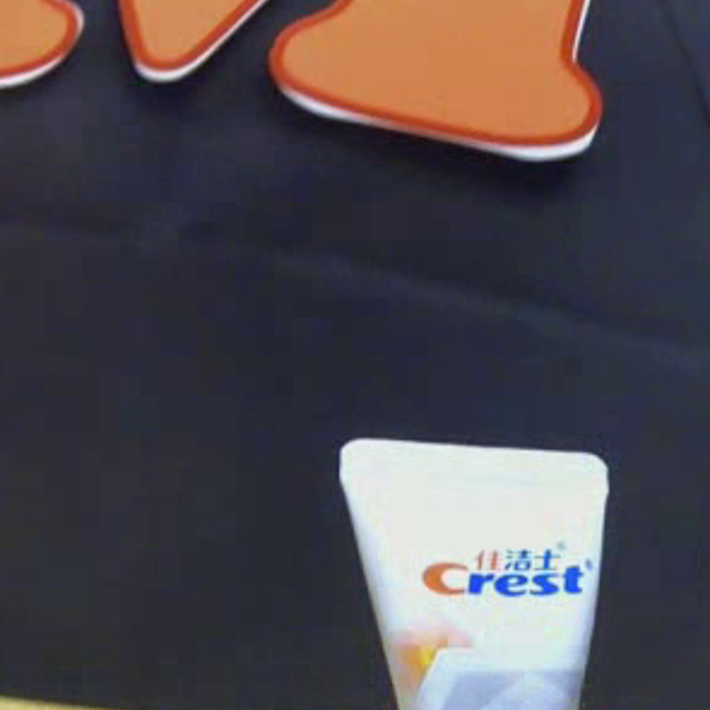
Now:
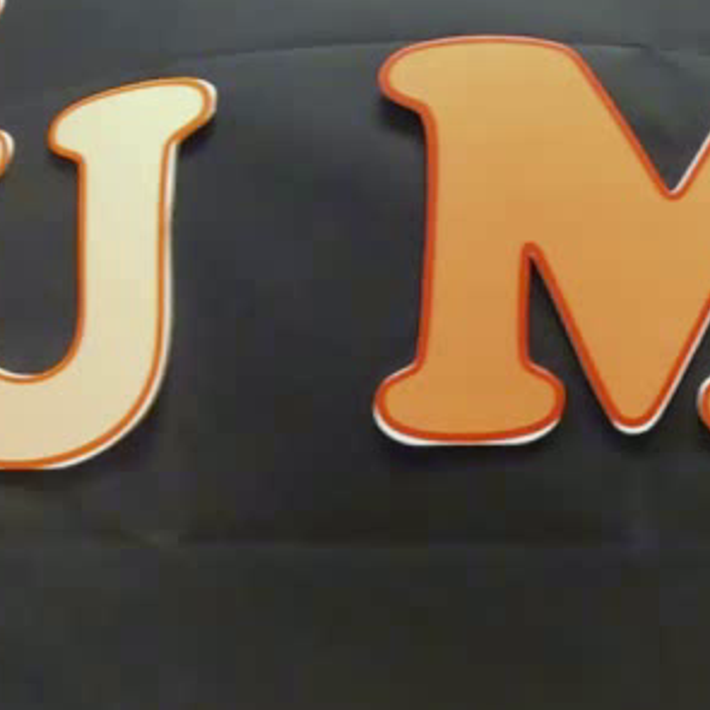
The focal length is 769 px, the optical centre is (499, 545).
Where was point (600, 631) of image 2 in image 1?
[75, 379]
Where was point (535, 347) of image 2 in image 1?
out of view
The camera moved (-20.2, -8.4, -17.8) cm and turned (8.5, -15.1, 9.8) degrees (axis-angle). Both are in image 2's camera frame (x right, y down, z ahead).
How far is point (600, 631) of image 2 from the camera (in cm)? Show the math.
In image 1: (75, 379)
Lens distortion: too large to triangulate
Depth by eye: about 57.1 cm
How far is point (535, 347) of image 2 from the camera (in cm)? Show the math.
In image 1: out of view, so can't triangulate
Depth by eye: about 50.1 cm
